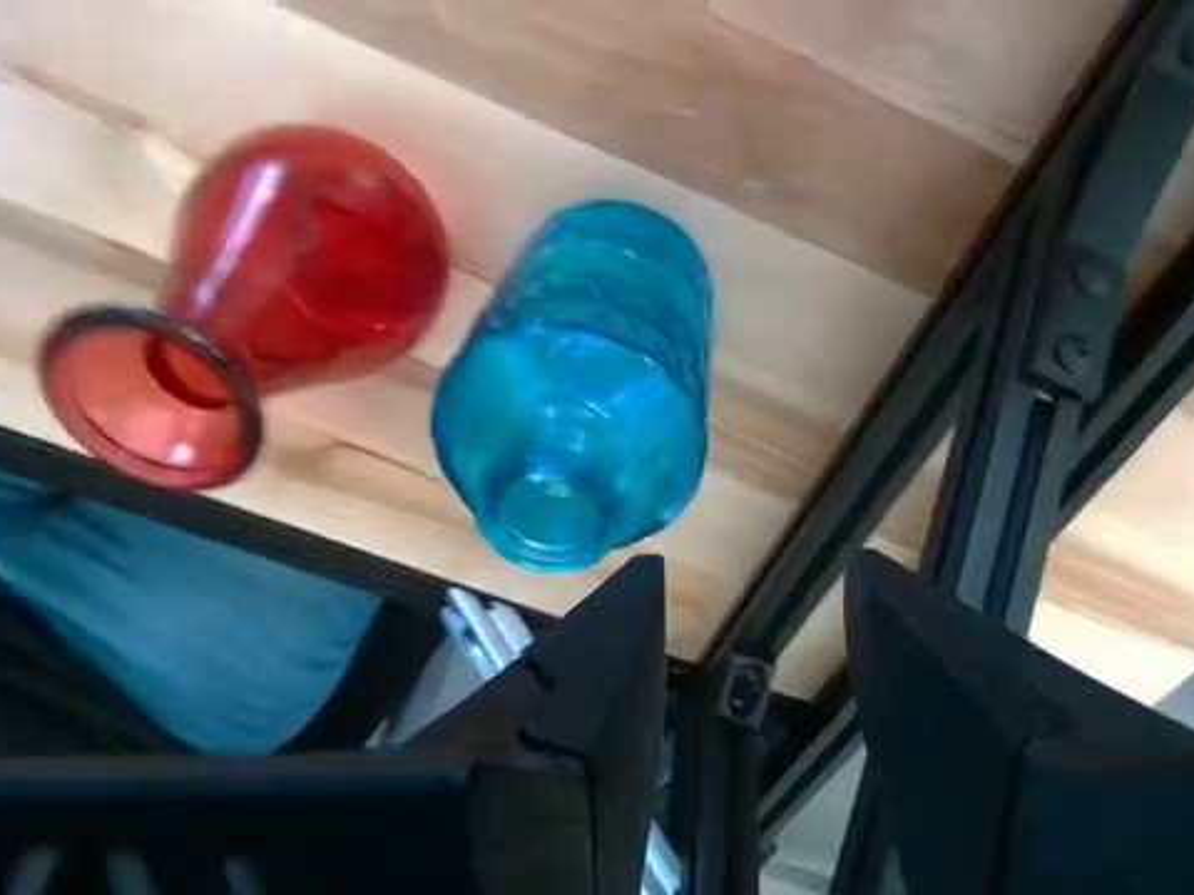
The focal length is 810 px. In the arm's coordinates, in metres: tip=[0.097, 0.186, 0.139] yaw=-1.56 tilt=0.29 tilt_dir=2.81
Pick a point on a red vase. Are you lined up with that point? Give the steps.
Red vase: pixel (279, 277)
Where the gripper would land: (771, 196)
Offset right in the picture ≈ -0.116 m
Offset up in the picture ≈ -0.001 m
Picture right, in the arm's axes = (cos(yaw), sin(yaw)) = (cos(-1.56), sin(-1.56)) = (0.011, -1.000)
Picture up, in the arm's axes = (-sin(yaw), cos(yaw)) = (1.000, 0.011)
Move = offset right × picture right + offset up × picture up = -0.116 × (0.011, -1.000) + (-0.001) × (1.000, 0.011) = (-0.002, 0.116) m
Target = tip + move = (0.097, 0.186) + (-0.002, 0.116) = (0.095, 0.302) m
Length of the move = √((-0.002)² + 0.116²) = 0.116 m
Lined up (within 0.02 m)? 0.116 ≥ 0.02, so no
